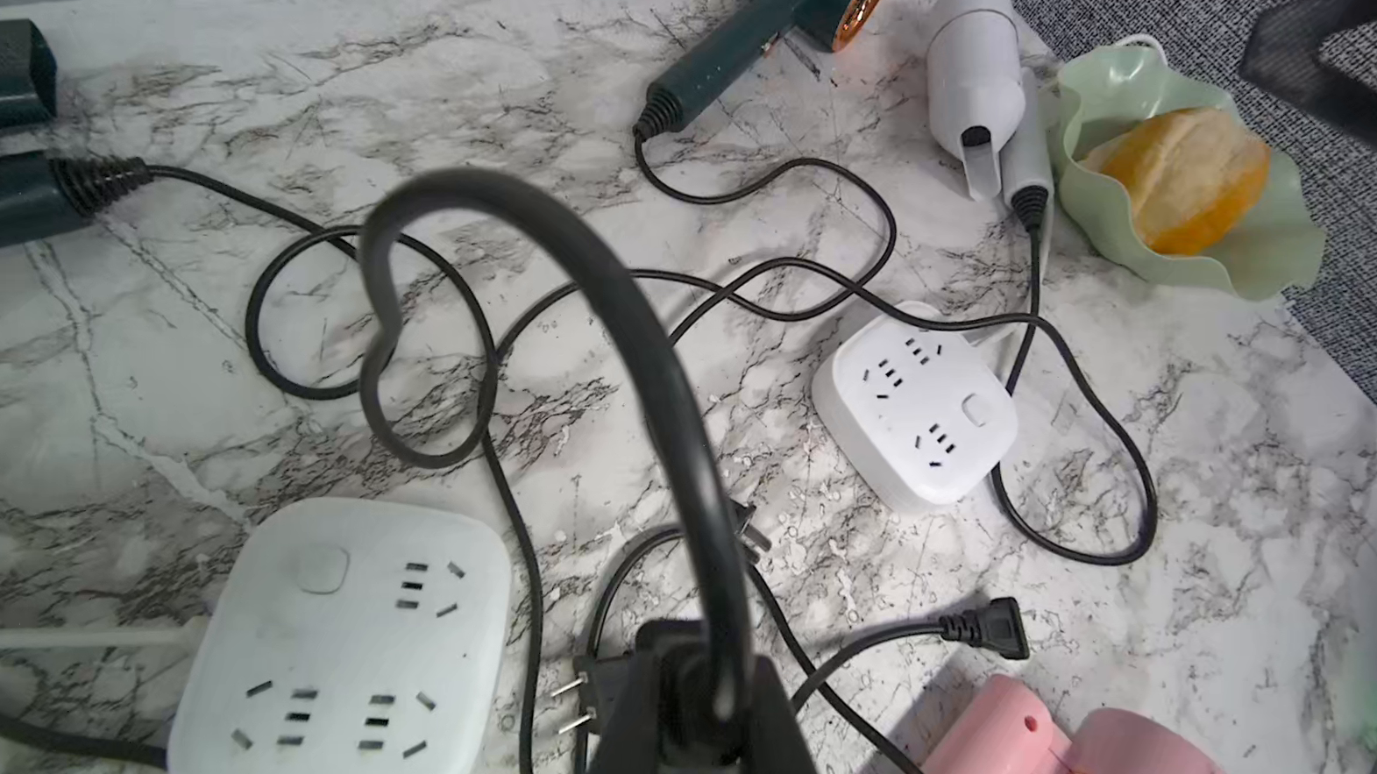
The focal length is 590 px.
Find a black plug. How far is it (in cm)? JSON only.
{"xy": [988, 628], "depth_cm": 29.0}
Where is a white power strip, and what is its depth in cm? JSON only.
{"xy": [912, 401], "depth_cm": 31.4}
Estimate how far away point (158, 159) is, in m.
0.286
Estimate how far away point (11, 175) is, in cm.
23.8
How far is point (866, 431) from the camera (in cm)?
29.9
